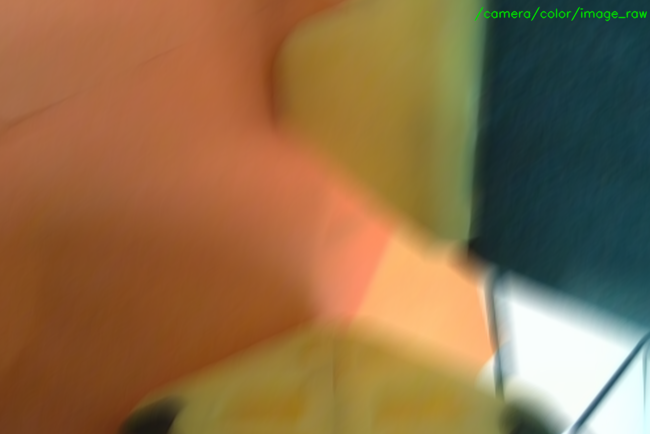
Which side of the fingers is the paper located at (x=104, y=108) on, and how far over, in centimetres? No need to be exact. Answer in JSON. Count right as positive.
{"right_cm": -3}

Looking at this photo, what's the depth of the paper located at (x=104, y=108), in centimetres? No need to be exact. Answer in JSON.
{"value_cm": 7}

